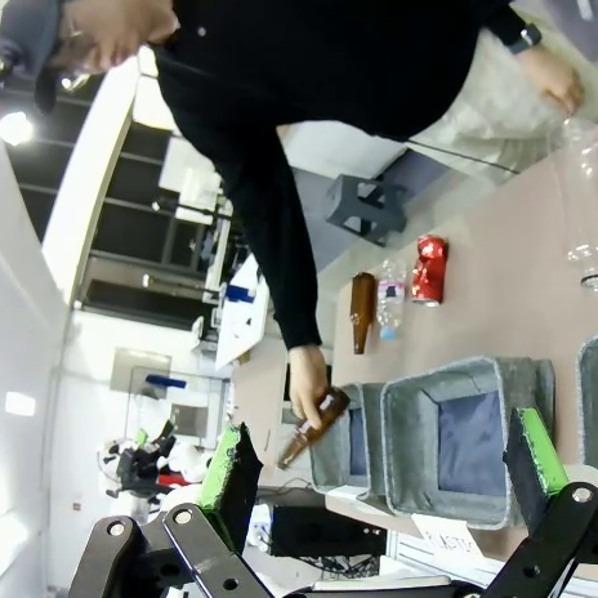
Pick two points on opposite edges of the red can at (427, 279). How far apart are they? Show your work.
Real size ~ 12.7 cm
Edges: (425, 304), (433, 236)
Size in pixels = sqrt((433 - 425)**2 + (304 - 236)**2) = 68 px
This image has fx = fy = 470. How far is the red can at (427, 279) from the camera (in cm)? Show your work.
Depth = focal length * real size / size in pixels = 470 * 12.7 / 68 = 87.8 cm
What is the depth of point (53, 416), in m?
4.547
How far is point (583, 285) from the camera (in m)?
0.546
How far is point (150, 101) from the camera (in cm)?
473.6
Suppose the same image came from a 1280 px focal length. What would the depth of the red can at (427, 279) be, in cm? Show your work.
Depth = focal length * real size / size in pixels = 1280 * 12.7 / 68 = 239.1 cm
